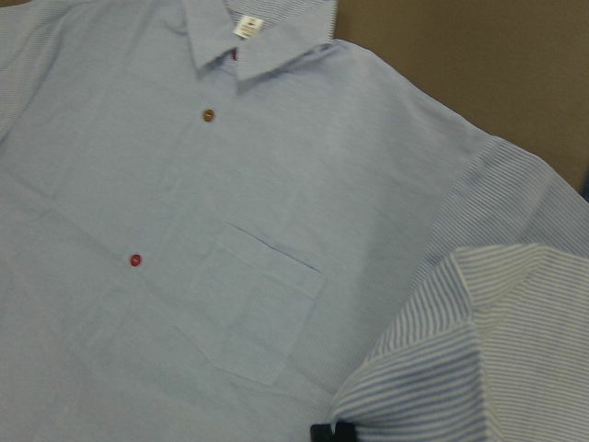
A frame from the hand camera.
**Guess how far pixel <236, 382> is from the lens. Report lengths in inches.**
14.7 in

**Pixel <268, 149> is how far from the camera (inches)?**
16.6 in

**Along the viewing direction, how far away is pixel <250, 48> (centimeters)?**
44.3 cm

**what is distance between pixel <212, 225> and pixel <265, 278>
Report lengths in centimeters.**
7.9 cm

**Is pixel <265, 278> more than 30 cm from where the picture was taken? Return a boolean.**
true

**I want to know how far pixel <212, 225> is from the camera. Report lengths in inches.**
16.7 in

